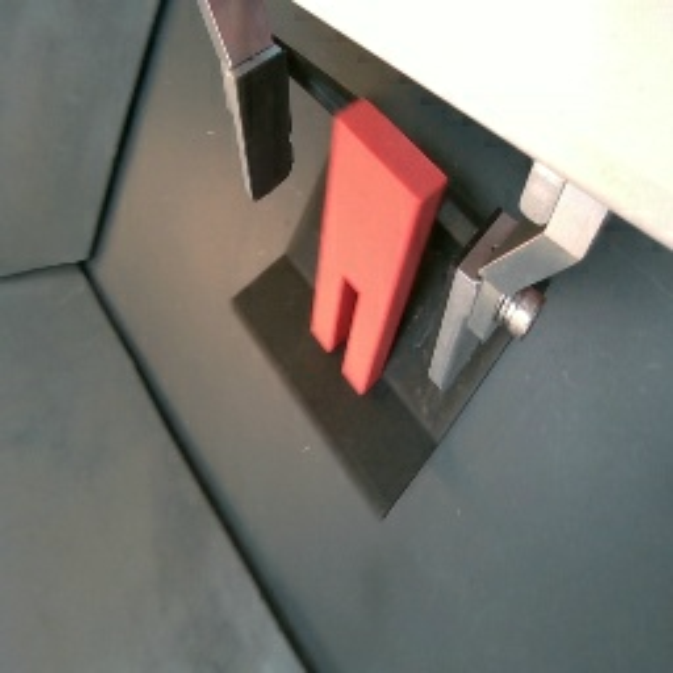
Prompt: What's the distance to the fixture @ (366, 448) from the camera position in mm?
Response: Depth: 202 mm.

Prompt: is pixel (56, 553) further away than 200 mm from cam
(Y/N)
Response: Y

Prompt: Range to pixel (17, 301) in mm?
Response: 356 mm, roughly.

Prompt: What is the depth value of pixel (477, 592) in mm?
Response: About 208 mm from the camera.

